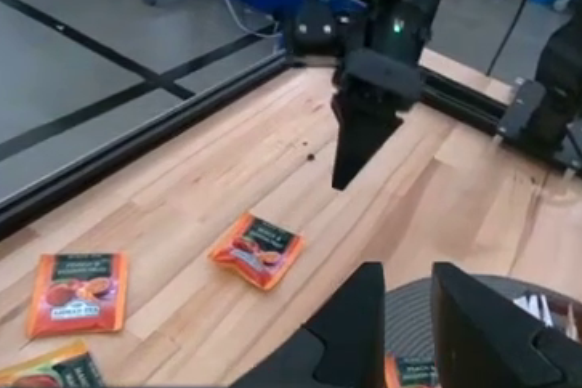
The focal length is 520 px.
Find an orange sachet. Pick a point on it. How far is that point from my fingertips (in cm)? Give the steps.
Where the fingertips would meet: pixel (409, 290), depth ≈ 11.0 cm
Orange sachet: pixel (255, 249), depth ≈ 48.3 cm
Forward = object depth − fingertip depth = 48.3 − 11.0 = 37.3 cm
Right of the fingertips ≈ -10.8 cm
Down from the fingertips ≈ 2.7 cm
Distance = √(forward² + right² + down²) = √(37.3² + (-10.8)² + 2.7²) = 38.9 cm
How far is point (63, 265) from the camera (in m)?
0.417
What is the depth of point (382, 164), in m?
0.633
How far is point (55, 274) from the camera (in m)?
0.410
